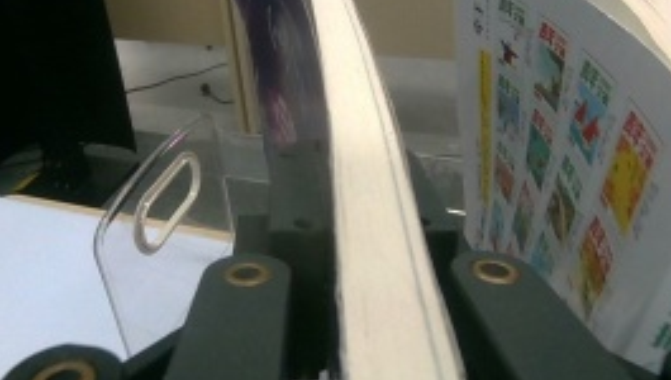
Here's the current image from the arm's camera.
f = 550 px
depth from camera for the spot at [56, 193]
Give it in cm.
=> About 154.6 centimetres
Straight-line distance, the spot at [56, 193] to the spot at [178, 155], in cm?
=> About 139.2 centimetres
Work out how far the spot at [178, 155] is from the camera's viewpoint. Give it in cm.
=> About 34.9 centimetres
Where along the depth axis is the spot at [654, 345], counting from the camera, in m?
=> About 0.144 metres
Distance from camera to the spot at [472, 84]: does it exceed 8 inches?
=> Yes
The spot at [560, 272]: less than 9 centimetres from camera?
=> No
